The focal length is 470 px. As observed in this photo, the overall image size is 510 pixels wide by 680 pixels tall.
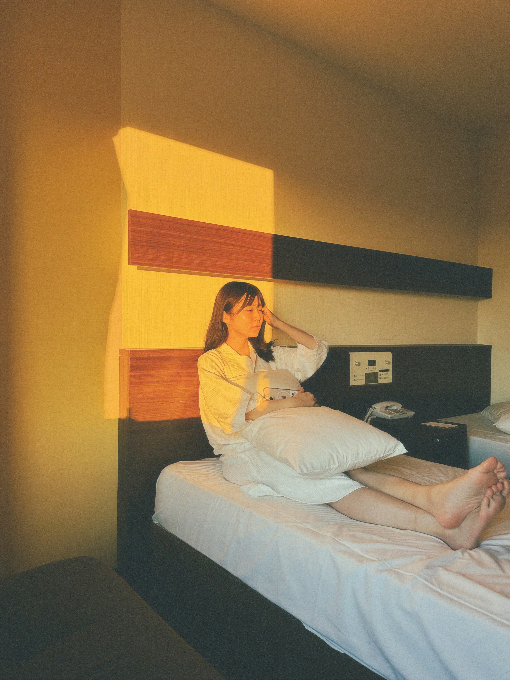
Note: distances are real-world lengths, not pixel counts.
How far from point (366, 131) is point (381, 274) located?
0.86 m

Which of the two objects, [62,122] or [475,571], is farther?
[62,122]

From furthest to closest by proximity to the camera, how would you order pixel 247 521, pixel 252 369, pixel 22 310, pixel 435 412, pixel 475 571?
1. pixel 435 412
2. pixel 252 369
3. pixel 22 310
4. pixel 247 521
5. pixel 475 571

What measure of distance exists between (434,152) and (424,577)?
2.93 m

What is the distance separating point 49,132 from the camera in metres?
1.80

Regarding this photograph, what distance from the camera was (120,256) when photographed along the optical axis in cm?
194

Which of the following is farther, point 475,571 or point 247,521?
point 247,521

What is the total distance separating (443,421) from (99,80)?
233 cm

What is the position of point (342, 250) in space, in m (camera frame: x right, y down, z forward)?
(0.48, -0.49, 2.57)

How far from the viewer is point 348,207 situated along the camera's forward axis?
270cm

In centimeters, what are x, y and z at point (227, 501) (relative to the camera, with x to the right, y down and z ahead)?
(-9, 53, 152)

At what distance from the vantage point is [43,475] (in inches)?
70.4

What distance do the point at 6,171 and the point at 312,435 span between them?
1.45 meters

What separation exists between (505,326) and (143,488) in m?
2.74

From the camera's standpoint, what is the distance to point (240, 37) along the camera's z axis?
224 centimetres

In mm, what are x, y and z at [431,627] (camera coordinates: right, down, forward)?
(358, 583, 947)

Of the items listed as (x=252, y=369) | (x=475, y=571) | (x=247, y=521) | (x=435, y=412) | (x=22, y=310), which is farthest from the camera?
(x=435, y=412)

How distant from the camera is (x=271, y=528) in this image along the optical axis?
4.41 ft

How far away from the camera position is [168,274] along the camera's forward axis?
2039 mm

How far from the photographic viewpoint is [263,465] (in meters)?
1.61

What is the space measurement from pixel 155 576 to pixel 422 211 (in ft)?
8.72

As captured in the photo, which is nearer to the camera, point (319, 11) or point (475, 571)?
point (475, 571)

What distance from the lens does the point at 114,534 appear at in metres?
1.96
